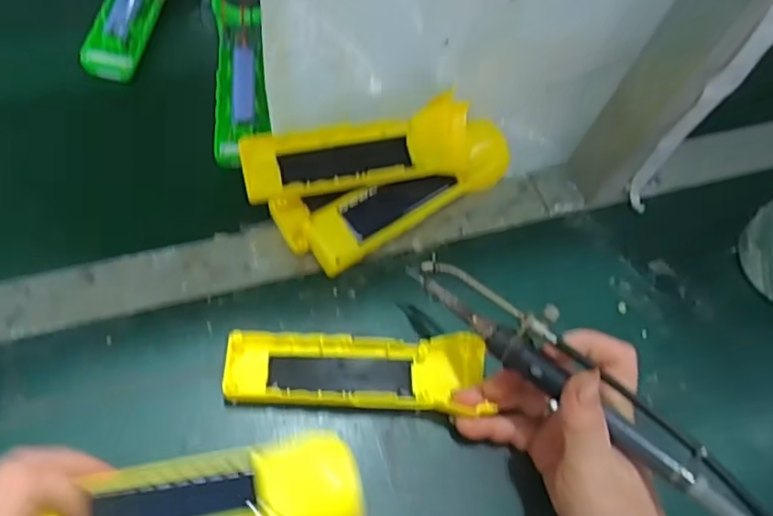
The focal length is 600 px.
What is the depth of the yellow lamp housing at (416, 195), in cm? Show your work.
Endpoints: (313, 254), (505, 139)
True size ≈ 16.0 cm
Size in pixels = √((505 - 313)² + (254 - 139)²) = 224 px
Depth = focal length · true size / size in pixels = 600 · 16.0 / 224 = 42.9 cm
